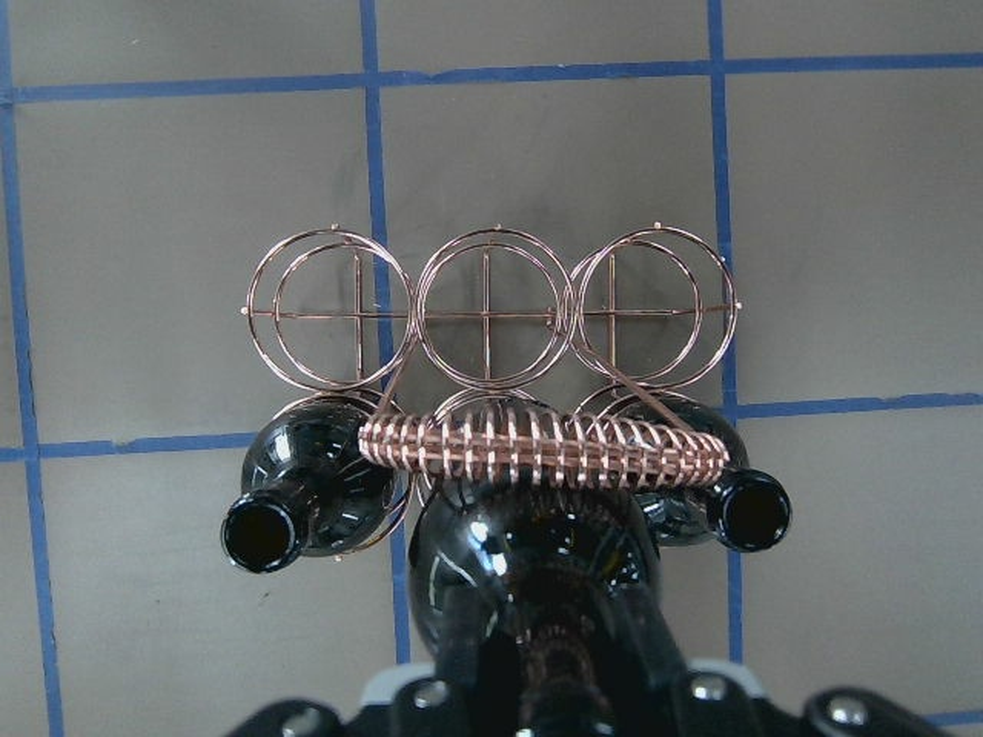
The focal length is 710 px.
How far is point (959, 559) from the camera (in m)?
0.518
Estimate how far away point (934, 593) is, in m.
0.518
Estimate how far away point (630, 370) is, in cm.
49.9
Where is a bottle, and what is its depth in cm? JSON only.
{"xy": [315, 499], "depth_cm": 26.5}
